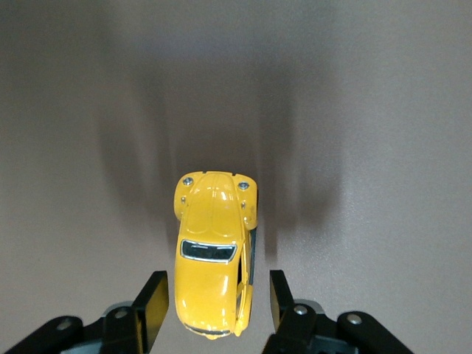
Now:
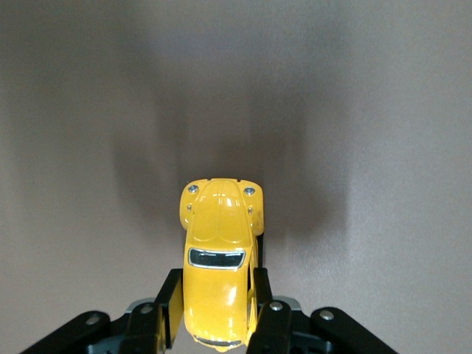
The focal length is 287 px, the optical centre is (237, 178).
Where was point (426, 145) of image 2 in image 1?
[406, 239]
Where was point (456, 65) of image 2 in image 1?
[432, 171]
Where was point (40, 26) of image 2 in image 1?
[39, 120]
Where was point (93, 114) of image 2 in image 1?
[94, 202]
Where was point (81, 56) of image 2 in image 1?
[81, 149]
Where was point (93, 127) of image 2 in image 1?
[95, 213]
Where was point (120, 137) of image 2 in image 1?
[122, 224]
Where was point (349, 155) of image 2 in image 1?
[336, 246]
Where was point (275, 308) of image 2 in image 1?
on the gripper
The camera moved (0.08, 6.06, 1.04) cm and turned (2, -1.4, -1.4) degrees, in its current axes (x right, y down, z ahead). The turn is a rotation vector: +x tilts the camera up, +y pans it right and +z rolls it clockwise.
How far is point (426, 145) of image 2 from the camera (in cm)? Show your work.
Match in image 1: (406, 239)
Lens distortion: small
With the camera's turn undone = (406, 239) rotated by (-2, 1.4, 1.4) degrees = (415, 255)
Shift in y = 255 − 145 = 110 px
Pixels from centre = 255 − 178 = 77 px
Depth = (focal length × move down − pixels from centre × move ahead) ÷ shift = (287 × 6.06 − 77 × 1.04) ÷ 110 = (1739.22 − 80.08) ÷ 110 = 1659.14 ÷ 110 = 15.1 cm
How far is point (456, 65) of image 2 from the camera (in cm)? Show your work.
Match in image 1: (432, 171)
Lens distortion: small
With the camera's turn undone = (432, 171) rotated by (-2, 1.4, 1.4) degrees = (442, 186)
Shift in y = 186 − 65 = 121 px
Pixels from centre = 186 − 178 = 8 px
Depth = (focal length × move down − pixels from centre × move ahead) ÷ shift = (287 × 6.06 − 8 × 1.04) ÷ 121 = (1739.22 − 8.32) ÷ 121 = 1730.9 ÷ 121 = 14.3 cm
